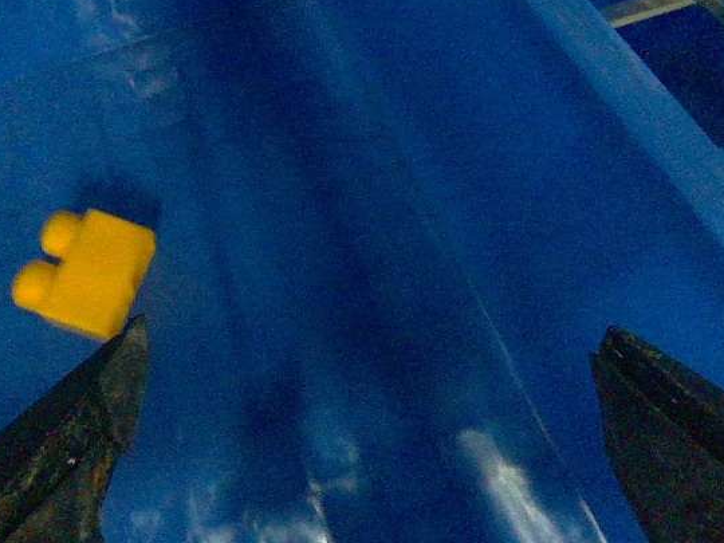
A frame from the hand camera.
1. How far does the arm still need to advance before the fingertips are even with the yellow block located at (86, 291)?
0.139 m
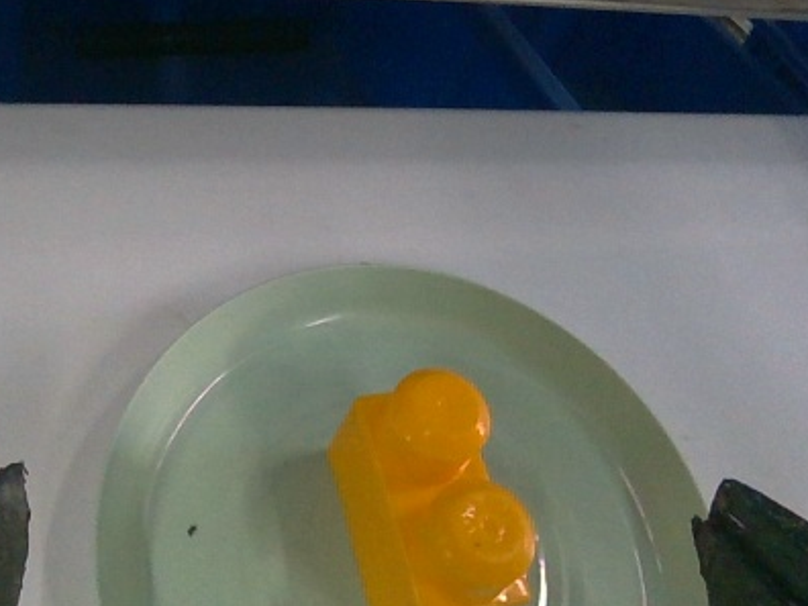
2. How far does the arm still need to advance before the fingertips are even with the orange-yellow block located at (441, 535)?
0.070 m
